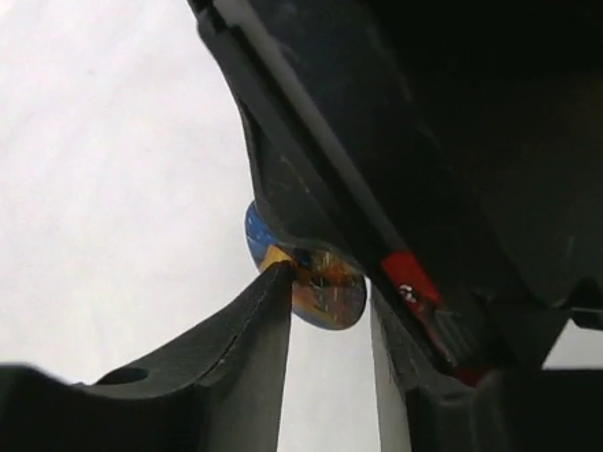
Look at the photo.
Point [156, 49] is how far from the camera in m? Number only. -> 0.346
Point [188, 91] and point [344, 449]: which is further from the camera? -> point [188, 91]
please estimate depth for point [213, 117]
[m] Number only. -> 0.324
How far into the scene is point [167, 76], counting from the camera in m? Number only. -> 0.341
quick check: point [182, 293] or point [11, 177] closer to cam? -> point [182, 293]
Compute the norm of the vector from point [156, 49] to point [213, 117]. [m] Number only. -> 0.065
